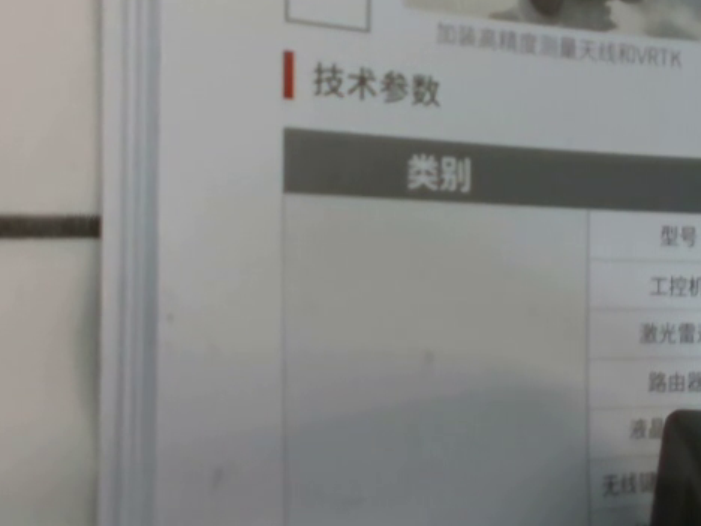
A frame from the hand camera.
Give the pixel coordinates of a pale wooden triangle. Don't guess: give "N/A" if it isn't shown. N/A
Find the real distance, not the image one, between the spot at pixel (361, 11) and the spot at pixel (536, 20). 2.8 cm
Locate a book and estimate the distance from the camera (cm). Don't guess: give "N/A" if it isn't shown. (432, 381), 12.7 cm
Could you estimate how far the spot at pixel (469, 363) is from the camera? 12.8 cm
